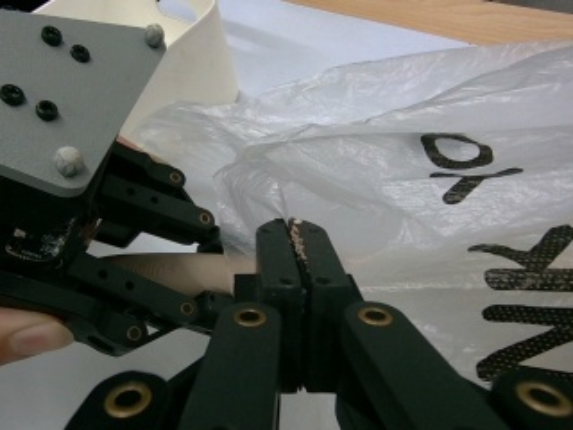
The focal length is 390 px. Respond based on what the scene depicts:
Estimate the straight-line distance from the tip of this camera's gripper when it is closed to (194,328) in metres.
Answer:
0.066

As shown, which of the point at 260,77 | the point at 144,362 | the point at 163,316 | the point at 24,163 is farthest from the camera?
the point at 260,77

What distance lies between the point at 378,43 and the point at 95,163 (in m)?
0.363

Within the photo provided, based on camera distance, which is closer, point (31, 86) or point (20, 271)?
point (31, 86)

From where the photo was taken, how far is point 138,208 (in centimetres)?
15.2

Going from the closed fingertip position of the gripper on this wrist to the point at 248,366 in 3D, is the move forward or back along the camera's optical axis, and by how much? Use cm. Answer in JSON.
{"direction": "back", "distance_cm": 4.2}

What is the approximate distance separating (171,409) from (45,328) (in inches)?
1.97

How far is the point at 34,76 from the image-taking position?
68 millimetres

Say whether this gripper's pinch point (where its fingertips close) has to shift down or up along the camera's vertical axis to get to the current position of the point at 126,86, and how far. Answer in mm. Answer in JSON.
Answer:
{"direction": "up", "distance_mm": 35}

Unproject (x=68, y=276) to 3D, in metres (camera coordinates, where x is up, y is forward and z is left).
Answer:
(-0.018, 0.107, 0.063)

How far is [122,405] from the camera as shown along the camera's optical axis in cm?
6.6

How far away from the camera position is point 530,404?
0.223 feet

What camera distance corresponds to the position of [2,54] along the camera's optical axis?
66mm

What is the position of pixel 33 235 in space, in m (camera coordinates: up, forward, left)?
(-0.005, 0.096, 0.067)

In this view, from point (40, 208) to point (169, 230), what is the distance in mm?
72

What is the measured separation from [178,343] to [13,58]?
0.205m

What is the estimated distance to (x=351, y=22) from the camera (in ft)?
1.322

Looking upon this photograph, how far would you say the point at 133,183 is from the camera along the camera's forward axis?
0.525 ft

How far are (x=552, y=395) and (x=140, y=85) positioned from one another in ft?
0.318

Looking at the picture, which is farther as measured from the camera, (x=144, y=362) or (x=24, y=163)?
(x=144, y=362)

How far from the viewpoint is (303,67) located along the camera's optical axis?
376 mm

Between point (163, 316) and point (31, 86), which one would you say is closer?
point (31, 86)

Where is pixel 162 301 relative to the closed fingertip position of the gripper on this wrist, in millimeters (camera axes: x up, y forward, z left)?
(-21, 16, 41)

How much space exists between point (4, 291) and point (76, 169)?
0.154 feet

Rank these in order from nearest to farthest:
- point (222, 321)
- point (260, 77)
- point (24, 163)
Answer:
point (24, 163), point (222, 321), point (260, 77)

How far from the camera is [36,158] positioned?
2.47 inches

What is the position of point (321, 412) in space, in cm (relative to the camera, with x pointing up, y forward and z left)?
(-10.2, 20.2, -1.8)
